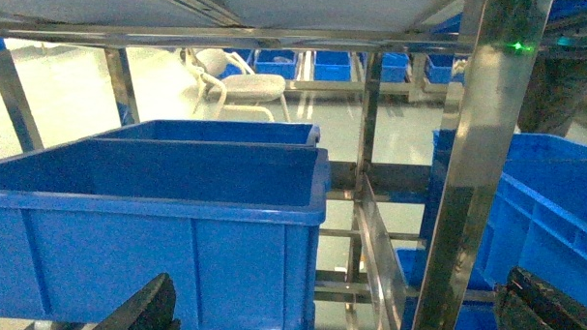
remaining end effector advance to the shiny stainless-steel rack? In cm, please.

around 17.4 centimetres

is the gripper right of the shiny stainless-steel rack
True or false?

false

